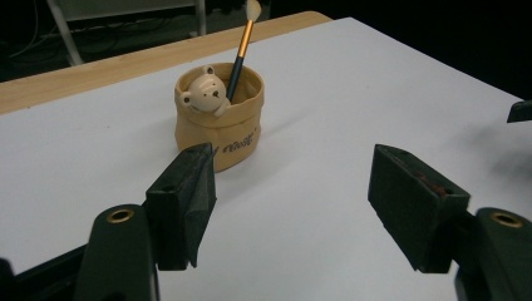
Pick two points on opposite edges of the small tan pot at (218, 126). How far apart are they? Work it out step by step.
Actual size ≈ 10.4 cm
Edges: (219, 63), (219, 171)
Size in pixels = 171 − 63 = 108 px
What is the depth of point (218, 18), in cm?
212.7
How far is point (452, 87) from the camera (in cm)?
44.2
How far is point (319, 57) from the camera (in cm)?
45.6
